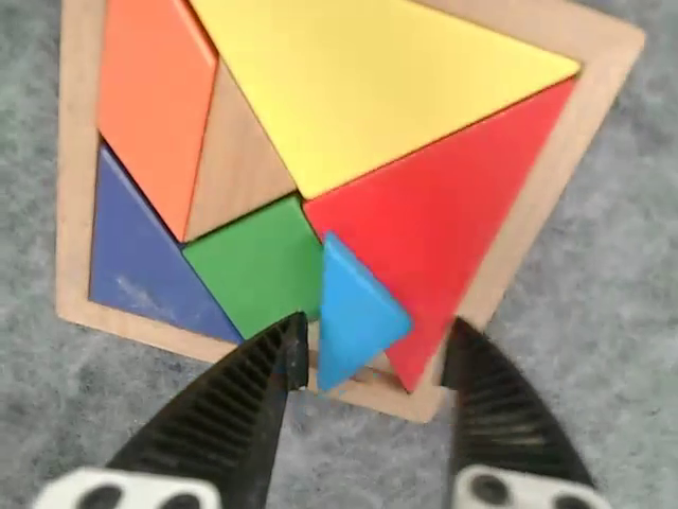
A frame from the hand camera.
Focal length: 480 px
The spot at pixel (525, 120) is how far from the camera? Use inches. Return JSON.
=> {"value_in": 4.6}
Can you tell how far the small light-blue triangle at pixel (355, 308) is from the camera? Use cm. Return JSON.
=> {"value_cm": 13.3}
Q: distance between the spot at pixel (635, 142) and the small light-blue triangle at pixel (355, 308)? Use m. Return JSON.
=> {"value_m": 0.088}
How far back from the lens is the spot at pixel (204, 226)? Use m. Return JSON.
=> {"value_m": 0.135}
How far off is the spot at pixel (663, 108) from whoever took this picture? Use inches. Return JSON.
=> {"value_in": 5.0}
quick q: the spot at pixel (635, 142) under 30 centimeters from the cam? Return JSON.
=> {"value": true}
